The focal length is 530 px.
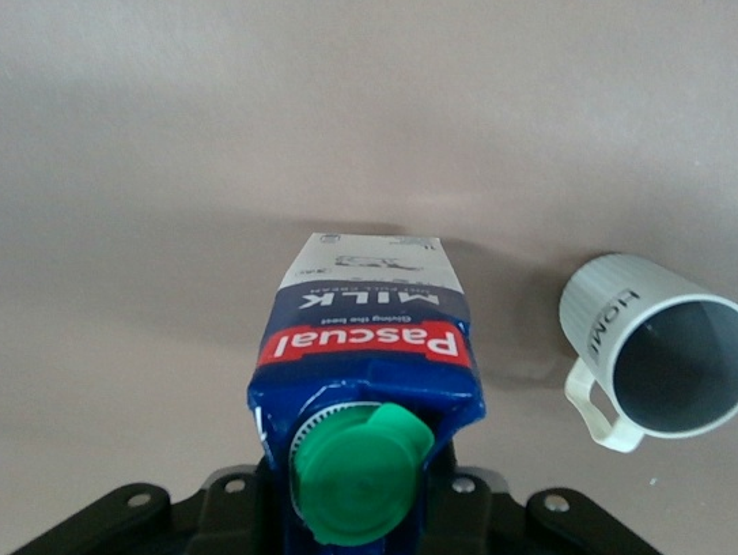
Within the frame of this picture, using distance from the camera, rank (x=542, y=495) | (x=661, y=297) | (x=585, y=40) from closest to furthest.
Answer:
1. (x=542, y=495)
2. (x=661, y=297)
3. (x=585, y=40)

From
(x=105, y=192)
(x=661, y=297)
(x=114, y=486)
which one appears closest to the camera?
(x=661, y=297)

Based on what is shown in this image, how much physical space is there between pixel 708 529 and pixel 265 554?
42.6 centimetres

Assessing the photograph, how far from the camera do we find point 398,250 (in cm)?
25.6

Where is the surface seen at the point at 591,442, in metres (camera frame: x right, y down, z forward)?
(0.165, 0.122, 0.383)

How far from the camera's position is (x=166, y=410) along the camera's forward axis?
1.283ft

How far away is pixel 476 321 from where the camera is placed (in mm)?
360

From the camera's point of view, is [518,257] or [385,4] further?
[518,257]

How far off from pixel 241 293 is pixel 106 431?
0.153 metres

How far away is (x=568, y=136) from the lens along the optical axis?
322mm

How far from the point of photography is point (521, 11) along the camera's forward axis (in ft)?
0.994

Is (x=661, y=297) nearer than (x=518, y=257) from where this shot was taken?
Yes

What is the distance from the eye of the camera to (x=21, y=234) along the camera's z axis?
1.175 ft

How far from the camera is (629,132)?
0.319m

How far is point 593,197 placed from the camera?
0.332 meters

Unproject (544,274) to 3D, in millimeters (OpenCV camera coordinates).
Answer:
(118, -2, 348)

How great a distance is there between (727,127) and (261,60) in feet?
0.961

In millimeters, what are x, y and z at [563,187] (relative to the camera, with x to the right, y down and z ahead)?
(125, -58, 331)

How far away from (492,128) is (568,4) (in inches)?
3.27

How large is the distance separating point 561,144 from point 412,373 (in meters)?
0.245

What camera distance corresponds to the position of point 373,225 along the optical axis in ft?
1.129

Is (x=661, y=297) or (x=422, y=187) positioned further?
(x=422, y=187)

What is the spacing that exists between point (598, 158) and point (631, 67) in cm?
5.7
